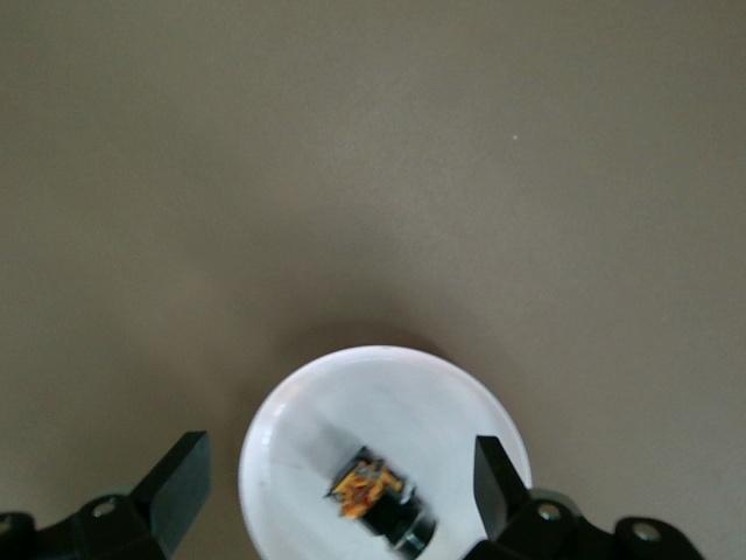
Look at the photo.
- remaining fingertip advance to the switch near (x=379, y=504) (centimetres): 9.5
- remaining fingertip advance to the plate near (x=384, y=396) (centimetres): 12.5
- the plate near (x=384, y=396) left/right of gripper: right
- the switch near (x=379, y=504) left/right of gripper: right
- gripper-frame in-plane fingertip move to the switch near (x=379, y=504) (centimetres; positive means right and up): (1.4, -8.5)
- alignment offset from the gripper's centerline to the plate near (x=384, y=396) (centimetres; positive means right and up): (1.7, -2.9)
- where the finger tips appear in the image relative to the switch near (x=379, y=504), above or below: above
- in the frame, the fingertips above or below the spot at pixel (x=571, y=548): above
